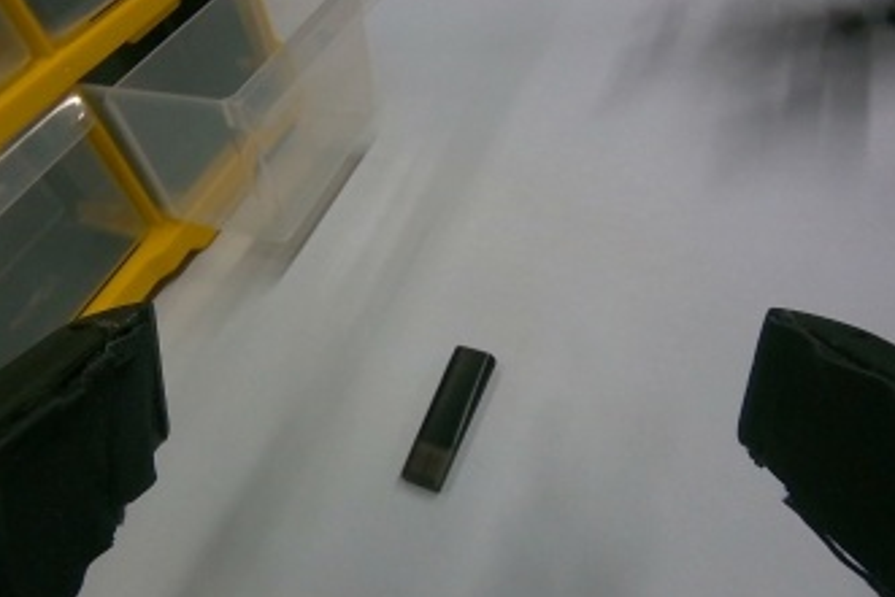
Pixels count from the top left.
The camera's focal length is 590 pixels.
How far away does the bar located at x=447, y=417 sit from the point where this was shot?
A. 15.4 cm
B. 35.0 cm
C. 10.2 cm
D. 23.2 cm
D
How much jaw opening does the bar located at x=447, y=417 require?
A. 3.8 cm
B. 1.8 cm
B
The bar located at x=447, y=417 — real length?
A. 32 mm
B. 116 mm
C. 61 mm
C
